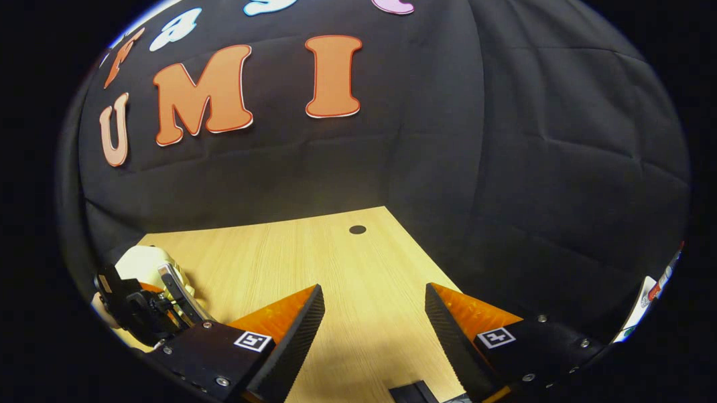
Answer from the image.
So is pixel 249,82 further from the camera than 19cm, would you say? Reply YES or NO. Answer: YES.
